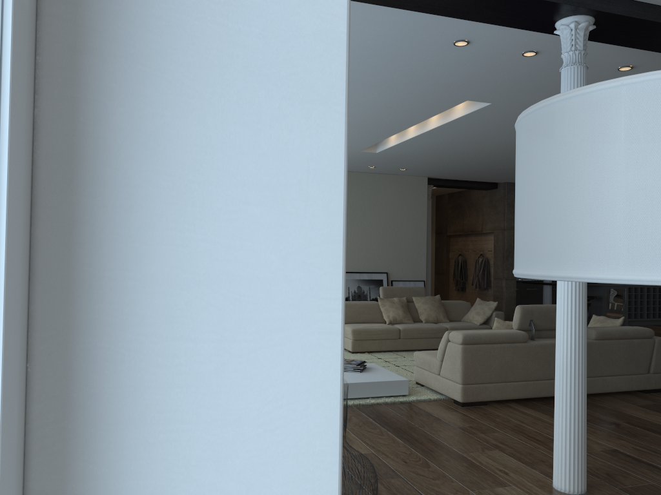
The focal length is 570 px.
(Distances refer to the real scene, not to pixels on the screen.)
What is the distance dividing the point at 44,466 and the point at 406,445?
4.03 meters

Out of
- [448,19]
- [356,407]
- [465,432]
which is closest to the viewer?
[448,19]

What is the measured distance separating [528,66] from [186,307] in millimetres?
4732

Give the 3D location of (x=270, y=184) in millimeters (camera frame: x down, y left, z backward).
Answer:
(-70, 67, -632)

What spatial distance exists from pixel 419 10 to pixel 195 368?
3.31 m

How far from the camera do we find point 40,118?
1.84 feet

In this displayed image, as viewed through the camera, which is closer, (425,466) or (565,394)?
(565,394)

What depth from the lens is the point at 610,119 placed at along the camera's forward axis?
1.03m

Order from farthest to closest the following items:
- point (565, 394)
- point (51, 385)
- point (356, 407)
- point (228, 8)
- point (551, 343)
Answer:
point (551, 343) > point (356, 407) > point (565, 394) > point (228, 8) > point (51, 385)

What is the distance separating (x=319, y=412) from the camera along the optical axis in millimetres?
647

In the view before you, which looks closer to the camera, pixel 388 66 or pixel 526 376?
pixel 388 66

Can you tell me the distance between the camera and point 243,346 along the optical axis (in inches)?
24.4

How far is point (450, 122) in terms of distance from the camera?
21.9 ft

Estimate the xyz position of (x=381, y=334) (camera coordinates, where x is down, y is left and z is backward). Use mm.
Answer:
(1272, -737, -8324)

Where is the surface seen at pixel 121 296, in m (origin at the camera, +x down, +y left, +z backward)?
(0.05, 0.21, -0.58)

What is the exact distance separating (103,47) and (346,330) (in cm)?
793

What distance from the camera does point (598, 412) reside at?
5.31 meters

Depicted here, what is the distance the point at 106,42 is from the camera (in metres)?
0.58

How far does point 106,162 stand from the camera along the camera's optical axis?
58 cm

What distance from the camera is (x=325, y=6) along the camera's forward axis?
2.15ft

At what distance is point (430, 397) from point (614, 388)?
198cm

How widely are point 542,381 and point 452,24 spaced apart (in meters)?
3.60

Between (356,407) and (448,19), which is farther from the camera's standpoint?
(356,407)
